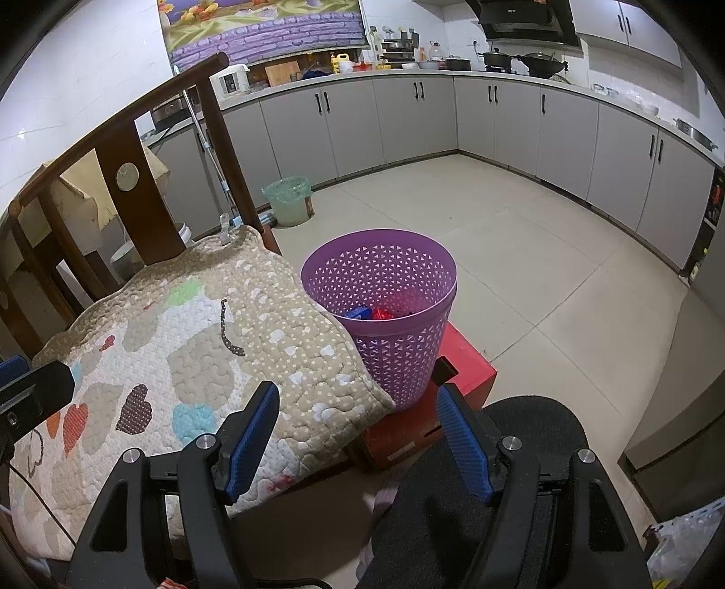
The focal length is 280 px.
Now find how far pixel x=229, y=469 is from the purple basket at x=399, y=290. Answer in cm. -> 44.9 cm
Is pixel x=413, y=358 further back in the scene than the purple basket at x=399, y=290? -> no
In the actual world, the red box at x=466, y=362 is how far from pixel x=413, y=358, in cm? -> 23.2 cm
